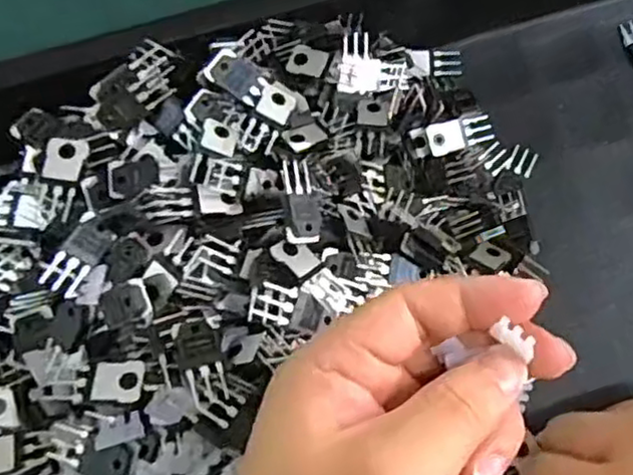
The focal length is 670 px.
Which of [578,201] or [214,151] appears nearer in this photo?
[214,151]

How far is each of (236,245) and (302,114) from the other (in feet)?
0.224

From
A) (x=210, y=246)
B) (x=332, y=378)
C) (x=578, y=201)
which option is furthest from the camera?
(x=578, y=201)

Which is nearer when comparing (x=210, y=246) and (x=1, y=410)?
(x=210, y=246)

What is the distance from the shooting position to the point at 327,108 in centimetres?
32.0

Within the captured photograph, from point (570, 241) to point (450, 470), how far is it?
0.165 metres

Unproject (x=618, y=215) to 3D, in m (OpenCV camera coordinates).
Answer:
(0.153, -0.010, 0.323)

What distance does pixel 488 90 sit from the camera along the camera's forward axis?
0.349m

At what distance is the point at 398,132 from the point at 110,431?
0.551ft

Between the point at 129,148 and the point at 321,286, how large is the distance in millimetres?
107

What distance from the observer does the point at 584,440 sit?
0.259 meters

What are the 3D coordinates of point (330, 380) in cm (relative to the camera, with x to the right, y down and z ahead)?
(0.6, 4.1, 21.3)

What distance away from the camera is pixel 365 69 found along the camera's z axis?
32.7 centimetres

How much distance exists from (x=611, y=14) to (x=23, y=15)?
0.338 meters

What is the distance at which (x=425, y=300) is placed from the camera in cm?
22.1

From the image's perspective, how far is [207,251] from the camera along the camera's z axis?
28.9 centimetres

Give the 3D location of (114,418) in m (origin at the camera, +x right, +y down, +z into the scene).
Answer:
(-0.072, 0.066, 0.291)

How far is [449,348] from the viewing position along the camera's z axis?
8.93 inches

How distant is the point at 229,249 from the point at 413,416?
0.408ft

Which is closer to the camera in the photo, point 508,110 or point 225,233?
point 225,233

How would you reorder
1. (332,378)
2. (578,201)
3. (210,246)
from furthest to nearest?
(578,201), (210,246), (332,378)

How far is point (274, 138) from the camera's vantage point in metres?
0.303

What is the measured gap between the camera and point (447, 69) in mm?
356
